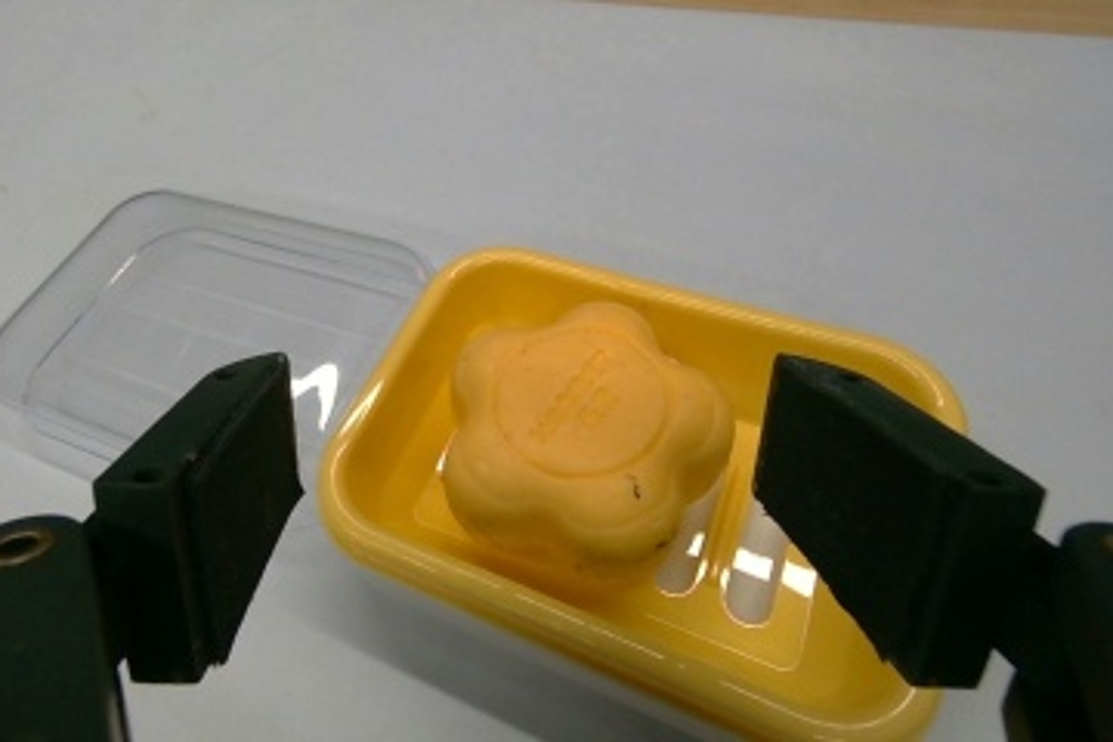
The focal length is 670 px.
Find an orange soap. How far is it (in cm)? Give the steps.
Pixel: (588, 443)
Edge pixels: (456, 402), (729, 456)
Apparent size = sqrt((729 - 456)^2 + (456 - 402)^2) = 278 px
Physical size: about 6.0 cm
Depth = focal length * physical size / apparent size = 670 * 6.0 / 278 = 14.5 cm
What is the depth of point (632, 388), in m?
0.143
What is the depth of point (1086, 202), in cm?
21.4
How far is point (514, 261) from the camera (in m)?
0.181
